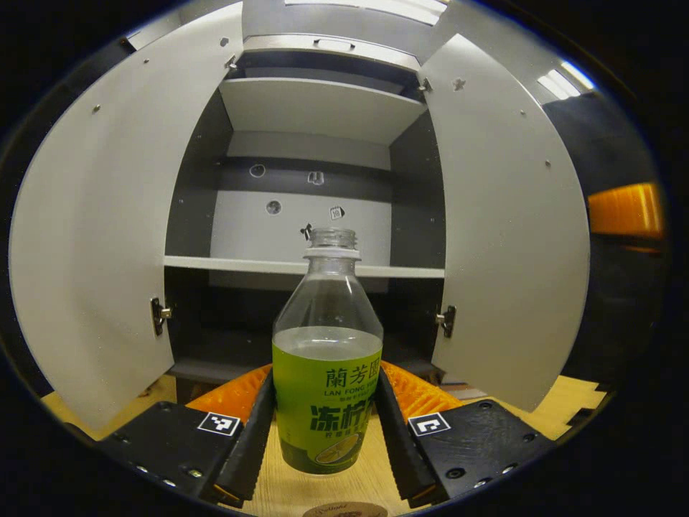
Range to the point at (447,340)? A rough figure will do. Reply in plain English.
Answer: Close to 35 centimetres.
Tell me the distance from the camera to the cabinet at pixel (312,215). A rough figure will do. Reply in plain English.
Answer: Roughly 60 centimetres from the viewpoint.
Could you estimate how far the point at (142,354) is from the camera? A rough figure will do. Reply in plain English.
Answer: 18 centimetres.
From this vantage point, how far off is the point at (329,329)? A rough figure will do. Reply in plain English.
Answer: Close to 10 centimetres.
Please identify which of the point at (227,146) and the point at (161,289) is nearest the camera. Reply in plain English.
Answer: The point at (161,289) is in front.
